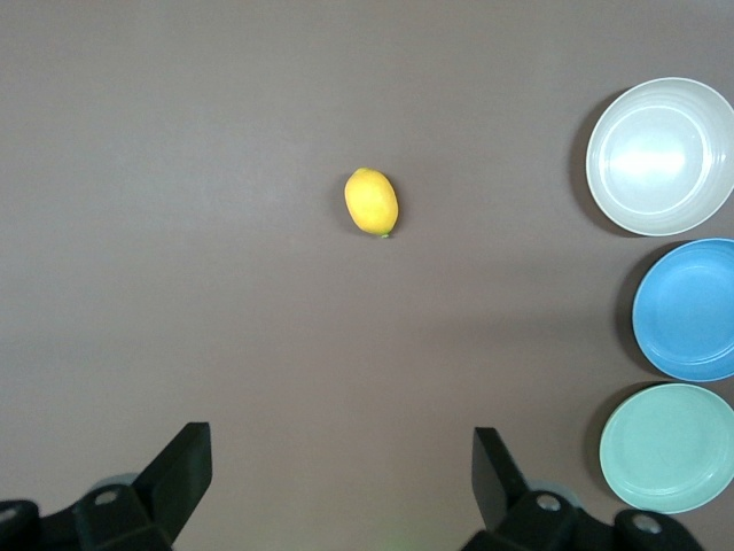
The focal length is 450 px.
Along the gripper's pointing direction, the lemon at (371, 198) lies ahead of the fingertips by 15 in.
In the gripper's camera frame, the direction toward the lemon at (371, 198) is up.
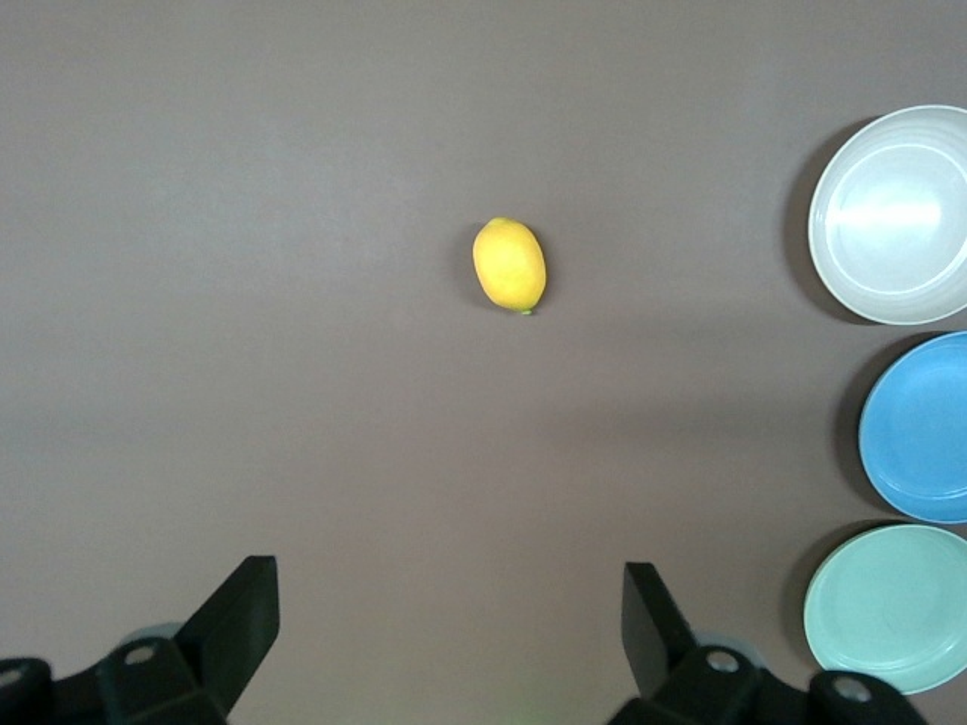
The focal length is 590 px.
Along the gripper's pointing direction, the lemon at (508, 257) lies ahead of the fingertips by 14 in.
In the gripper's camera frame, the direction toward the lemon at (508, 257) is up.
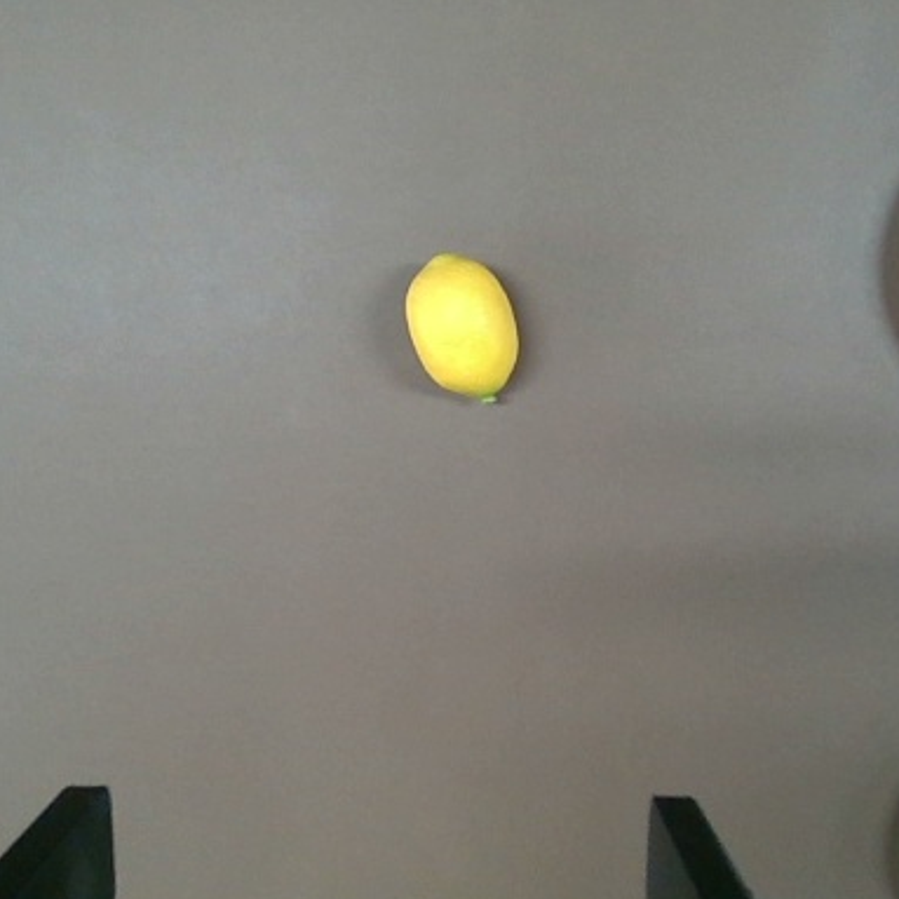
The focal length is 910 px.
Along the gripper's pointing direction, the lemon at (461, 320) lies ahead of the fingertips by 15 in.
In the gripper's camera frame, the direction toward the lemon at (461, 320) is up.
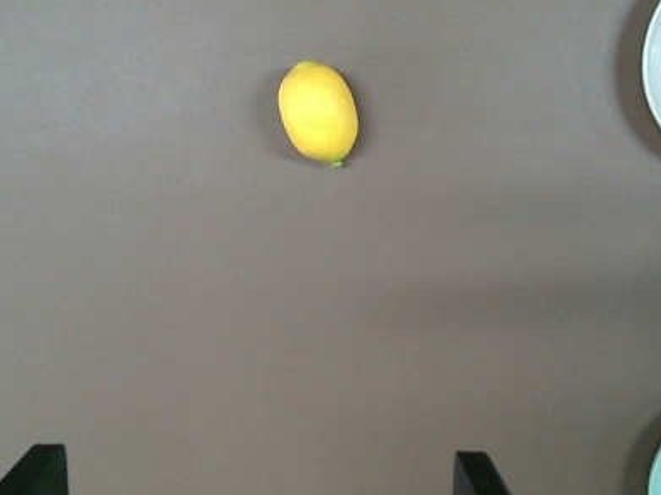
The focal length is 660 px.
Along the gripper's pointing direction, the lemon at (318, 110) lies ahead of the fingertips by 15 in.
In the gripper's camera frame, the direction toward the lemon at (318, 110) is up.
